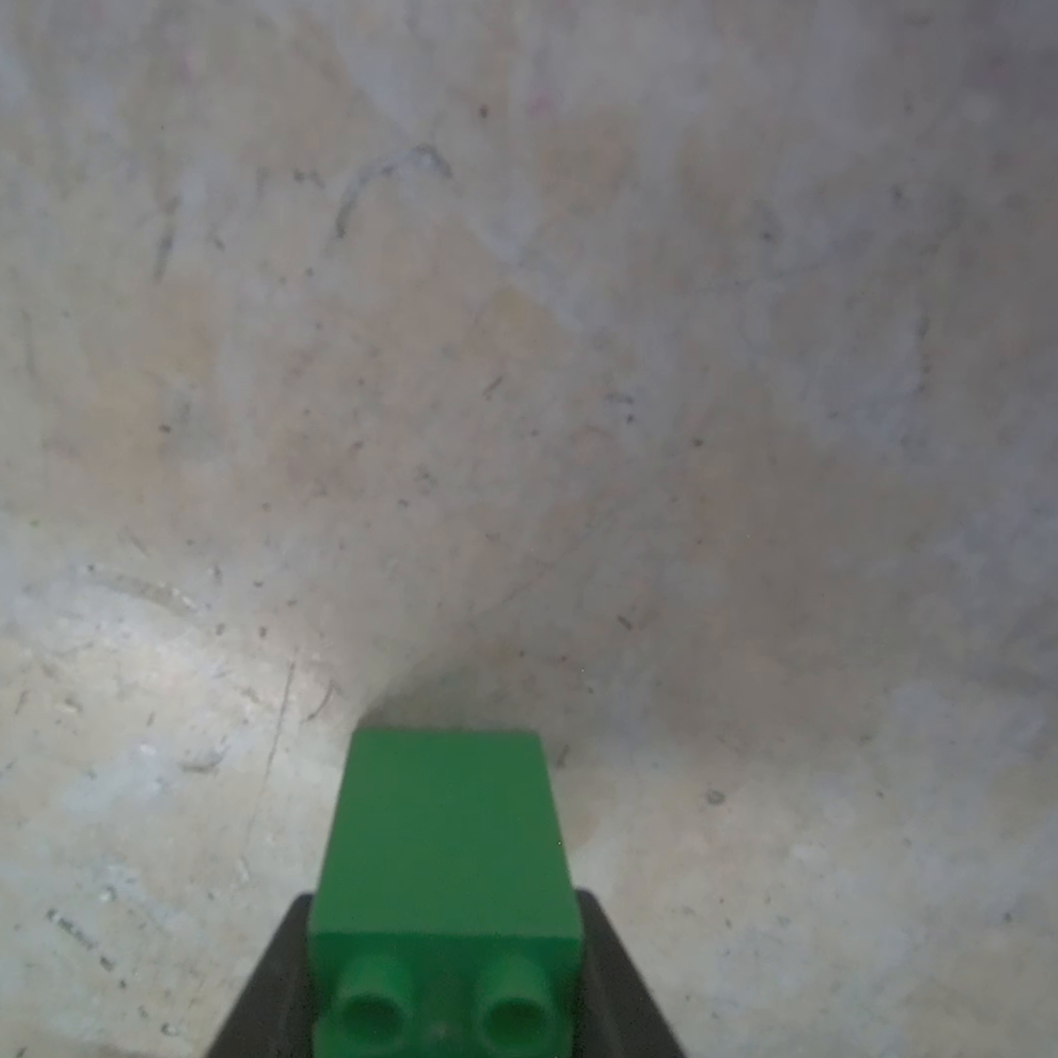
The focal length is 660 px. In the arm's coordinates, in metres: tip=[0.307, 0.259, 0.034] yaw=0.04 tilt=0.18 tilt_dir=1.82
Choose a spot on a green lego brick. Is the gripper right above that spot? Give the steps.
Green lego brick: pixel (442, 852)
Where the gripper would land: (454, 905)
Gap right in the image ≈ -0.001 m
Gap up in the image ≈ 0.014 m
Image right, in the arm's axes = (cos(yaw), sin(yaw)) = (cos(0.04), sin(0.04)) = (0.999, 0.040)
Image up, in the arm's axes = (-sin(yaw), cos(yaw)) = (-0.040, 0.999)
Move = gap right × image right + gap up × image up = -0.001 × (0.999, 0.040) + 0.014 × (-0.040, 0.999) = (-0.002, 0.014) m
New position = tip + move = (0.307, 0.259) + (-0.002, 0.014) = (0.305, 0.273) m
Distance to move = √((-0.002)² + 0.014²) = 0.014 m
Lined up (within 0.02 m)? 0.014 < 0.02, so yes
